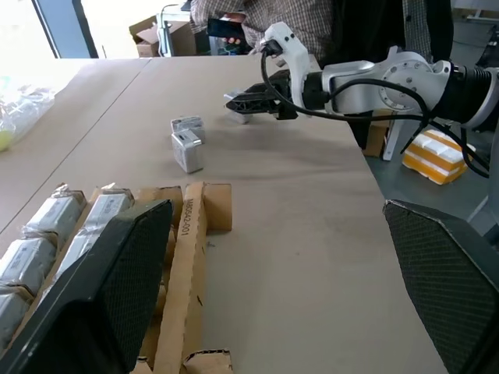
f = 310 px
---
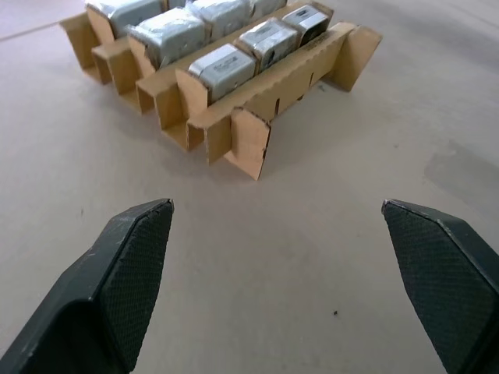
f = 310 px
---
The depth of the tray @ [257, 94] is 19.0 centimetres.
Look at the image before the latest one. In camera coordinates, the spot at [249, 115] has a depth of 45.3 centimetres.
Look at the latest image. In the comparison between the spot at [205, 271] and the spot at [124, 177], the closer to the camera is the spot at [205, 271].
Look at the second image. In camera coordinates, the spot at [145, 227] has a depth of 7.8 centimetres.
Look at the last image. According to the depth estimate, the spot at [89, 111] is 21.0 centimetres from the camera.
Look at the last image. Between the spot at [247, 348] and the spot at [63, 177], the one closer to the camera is the spot at [247, 348].
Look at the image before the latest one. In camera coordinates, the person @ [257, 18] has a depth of 98.2 centimetres.
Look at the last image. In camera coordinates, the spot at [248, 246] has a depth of 16.7 centimetres.
